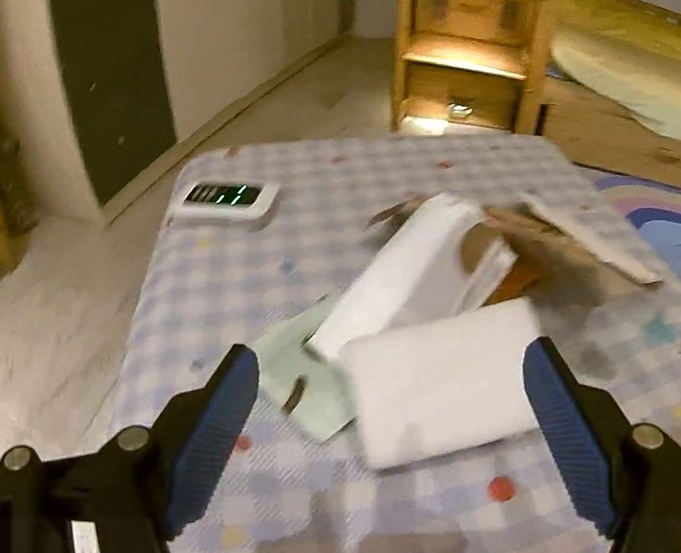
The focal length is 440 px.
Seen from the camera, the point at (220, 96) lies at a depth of 144 centimeters.
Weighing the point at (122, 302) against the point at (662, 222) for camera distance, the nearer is the point at (122, 302).
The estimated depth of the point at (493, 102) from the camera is 140 centimeters.
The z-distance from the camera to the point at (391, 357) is 22 centimeters.
